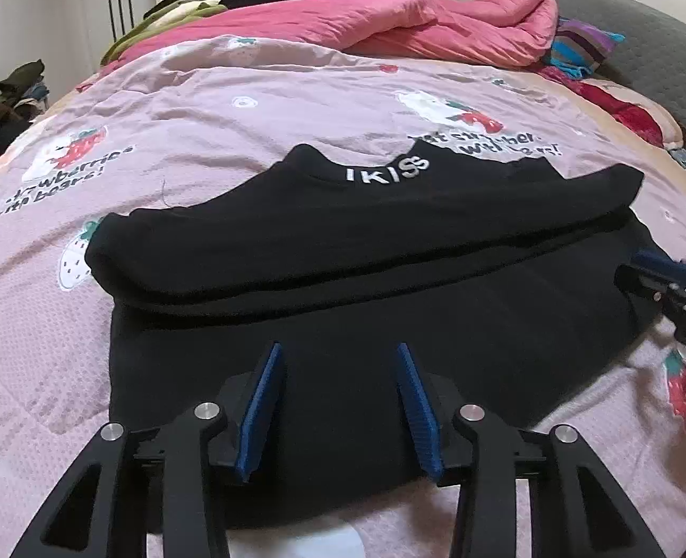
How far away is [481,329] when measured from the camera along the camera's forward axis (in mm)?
148

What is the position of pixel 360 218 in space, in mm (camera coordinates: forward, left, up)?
(171, -9, 32)

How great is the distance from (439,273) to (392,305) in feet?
0.113

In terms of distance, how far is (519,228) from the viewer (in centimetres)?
18.5

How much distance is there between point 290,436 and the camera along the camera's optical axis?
0.106 metres

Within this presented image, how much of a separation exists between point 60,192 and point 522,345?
42.8cm

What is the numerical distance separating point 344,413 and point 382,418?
0.56 inches

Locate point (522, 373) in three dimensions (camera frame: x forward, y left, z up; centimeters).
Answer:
(13.4, -8.5, -4.5)

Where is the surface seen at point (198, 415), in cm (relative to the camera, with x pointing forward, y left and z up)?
(7.2, 3.6, -3.5)

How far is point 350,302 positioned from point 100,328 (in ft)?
0.496

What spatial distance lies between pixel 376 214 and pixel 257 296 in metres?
0.077

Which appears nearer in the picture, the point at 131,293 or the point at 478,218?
the point at 131,293

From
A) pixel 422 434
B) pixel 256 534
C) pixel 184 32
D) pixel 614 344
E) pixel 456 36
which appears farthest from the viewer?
pixel 456 36

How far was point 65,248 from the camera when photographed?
0.642ft

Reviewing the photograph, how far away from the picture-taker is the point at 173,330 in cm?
13.1

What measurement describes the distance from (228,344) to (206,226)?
6.1cm

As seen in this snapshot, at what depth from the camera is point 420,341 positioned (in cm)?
14.2

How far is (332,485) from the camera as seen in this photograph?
0.337ft

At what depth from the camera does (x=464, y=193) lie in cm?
19.1

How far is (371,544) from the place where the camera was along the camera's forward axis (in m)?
0.101

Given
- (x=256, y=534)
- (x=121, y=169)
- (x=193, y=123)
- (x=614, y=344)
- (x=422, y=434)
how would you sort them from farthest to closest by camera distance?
(x=193, y=123) → (x=121, y=169) → (x=614, y=344) → (x=256, y=534) → (x=422, y=434)

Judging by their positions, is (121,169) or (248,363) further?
(121,169)

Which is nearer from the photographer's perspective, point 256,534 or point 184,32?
point 256,534
